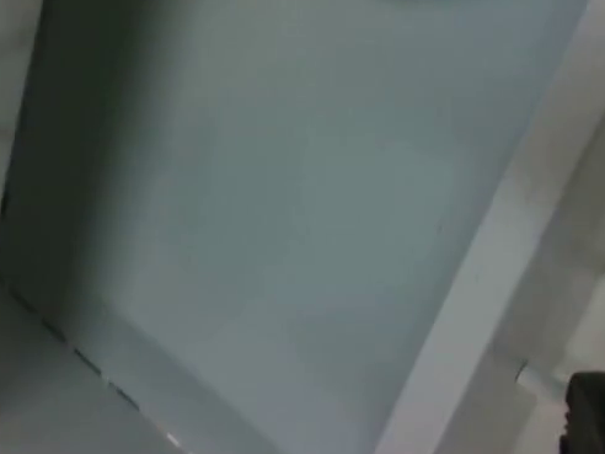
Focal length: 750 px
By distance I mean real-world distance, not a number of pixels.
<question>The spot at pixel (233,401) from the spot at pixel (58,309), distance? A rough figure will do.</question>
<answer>0.10 metres.</answer>
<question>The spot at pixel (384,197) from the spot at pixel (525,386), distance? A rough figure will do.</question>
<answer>0.07 metres.</answer>
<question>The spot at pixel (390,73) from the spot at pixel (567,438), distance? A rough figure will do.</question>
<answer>0.15 metres.</answer>
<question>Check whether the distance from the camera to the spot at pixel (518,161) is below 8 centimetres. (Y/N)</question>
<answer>N.</answer>
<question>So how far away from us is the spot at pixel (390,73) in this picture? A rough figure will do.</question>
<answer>0.24 metres.</answer>
